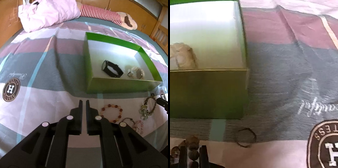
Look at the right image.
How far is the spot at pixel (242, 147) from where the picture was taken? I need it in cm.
16.1 cm

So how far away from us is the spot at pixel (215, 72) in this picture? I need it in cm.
12.4 cm

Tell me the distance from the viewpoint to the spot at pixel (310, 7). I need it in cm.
38.6 cm

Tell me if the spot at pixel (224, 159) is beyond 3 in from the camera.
Yes

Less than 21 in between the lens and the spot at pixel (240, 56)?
Yes

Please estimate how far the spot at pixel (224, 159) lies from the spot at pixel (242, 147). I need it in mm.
21 mm

